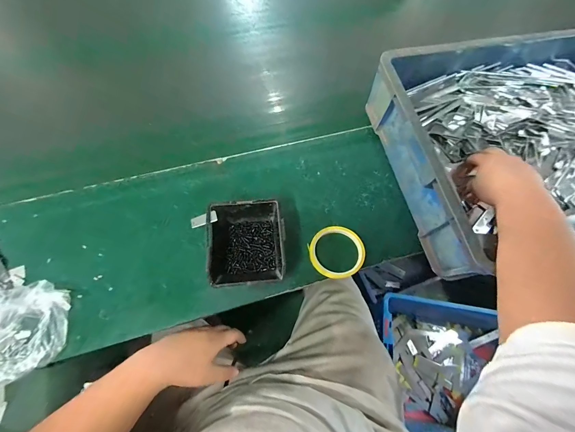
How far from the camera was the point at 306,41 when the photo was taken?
4.079ft

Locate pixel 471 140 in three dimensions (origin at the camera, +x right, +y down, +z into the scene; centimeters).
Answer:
(35.8, -14.6, 52.7)

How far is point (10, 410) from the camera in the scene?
0.37 meters

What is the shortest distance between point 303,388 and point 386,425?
14.3cm

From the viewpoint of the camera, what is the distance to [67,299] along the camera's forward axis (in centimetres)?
43.1

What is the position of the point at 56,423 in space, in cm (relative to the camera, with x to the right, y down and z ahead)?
(-27.7, 24.9, 32.6)

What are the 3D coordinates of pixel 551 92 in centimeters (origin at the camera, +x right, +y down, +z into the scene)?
(51.9, -24.3, 53.3)

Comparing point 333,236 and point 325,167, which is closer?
point 333,236

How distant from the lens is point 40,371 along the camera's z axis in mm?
387

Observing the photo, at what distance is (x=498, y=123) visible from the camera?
523 millimetres

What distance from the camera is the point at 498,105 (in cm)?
53.4

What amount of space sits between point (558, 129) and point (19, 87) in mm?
1687

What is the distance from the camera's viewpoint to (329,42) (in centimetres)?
126.8

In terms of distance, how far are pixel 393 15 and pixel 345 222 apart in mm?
1216

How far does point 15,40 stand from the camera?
97.4cm

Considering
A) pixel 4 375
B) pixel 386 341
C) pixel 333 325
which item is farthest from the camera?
pixel 386 341

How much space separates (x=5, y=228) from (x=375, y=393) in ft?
2.35

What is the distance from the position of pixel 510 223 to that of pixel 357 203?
235mm

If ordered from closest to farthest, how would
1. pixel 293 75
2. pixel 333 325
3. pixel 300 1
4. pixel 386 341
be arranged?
pixel 333 325 → pixel 386 341 → pixel 300 1 → pixel 293 75

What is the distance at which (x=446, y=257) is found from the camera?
465 mm

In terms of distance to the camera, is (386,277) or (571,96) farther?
(386,277)

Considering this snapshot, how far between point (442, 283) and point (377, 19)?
1190mm

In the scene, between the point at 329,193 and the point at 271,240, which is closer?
the point at 271,240
